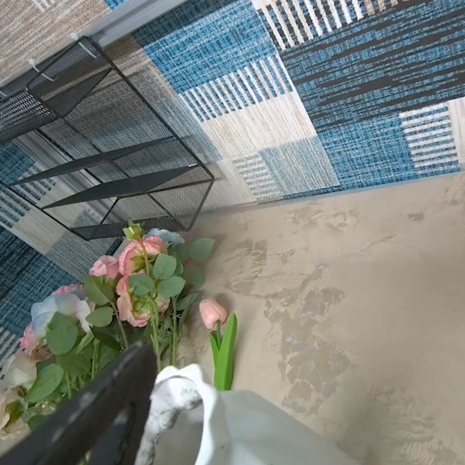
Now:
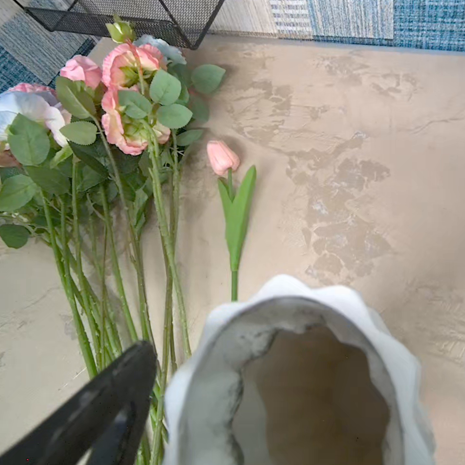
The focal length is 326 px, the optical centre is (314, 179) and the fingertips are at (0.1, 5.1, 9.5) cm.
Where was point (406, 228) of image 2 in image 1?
[361, 341]
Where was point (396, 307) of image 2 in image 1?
[360, 420]
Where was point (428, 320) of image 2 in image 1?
[387, 427]
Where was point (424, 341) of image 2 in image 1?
[385, 449]
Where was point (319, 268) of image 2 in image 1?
[293, 397]
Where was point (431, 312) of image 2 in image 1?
[389, 417]
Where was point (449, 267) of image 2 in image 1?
[400, 369]
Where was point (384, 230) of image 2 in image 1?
[343, 347]
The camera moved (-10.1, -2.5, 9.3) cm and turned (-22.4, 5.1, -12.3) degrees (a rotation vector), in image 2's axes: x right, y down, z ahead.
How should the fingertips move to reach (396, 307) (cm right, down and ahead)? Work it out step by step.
Same point in image 1: (360, 420)
Lens distortion: small
Corrected for the turn = (360, 420) rotated by (22.4, -5.1, 12.3) degrees = (294, 262)
Shift in x = 294 - 396 = -102 px
Pixels from centre = 294 - 314 = -20 px
Depth = (focal length * move right - pixels from centre * move ahead) / shift = (326 * (-10.1) - (-20) * 9.3) / (-102) = (-3292.6 - (-186)) / (-102) = -3106.6 / (-102) = 30.5 cm
Right of the camera: about 7.7 cm
Down from the camera: about 11.2 cm
Offset = (right, down, depth) - fingertips = (7.7, 11.2, 30.5) - (0.1, 5.1, 9.5) = (7.6, 6.1, 21.0) cm
Between the fingers? no
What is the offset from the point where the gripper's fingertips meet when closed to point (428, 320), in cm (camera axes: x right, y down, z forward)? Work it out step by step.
Same point in image 1: (387, 427)
Lens distortion: small
Corrected for the turn = (387, 427) rotated by (22.4, -5.1, 12.3) degrees = (315, 270)
Shift in x = 315 - 428 = -113 px
Pixels from centre = 315 - 314 = 1 px
Depth = (focal length * move right - pixels from centre * move ahead) / shift = (326 * (-10.1) - 1 * 9.3) / (-113) = (-3292.6 - 9.3) / (-113) = -3301.9 / (-113) = 29.2 cm
Right of the camera: about 10.2 cm
Down from the camera: about 11.8 cm
Offset = (right, down, depth) - fingertips = (10.2, 11.8, 29.2) - (0.1, 5.1, 9.5) = (10.1, 6.7, 19.7) cm
Between the fingers? no
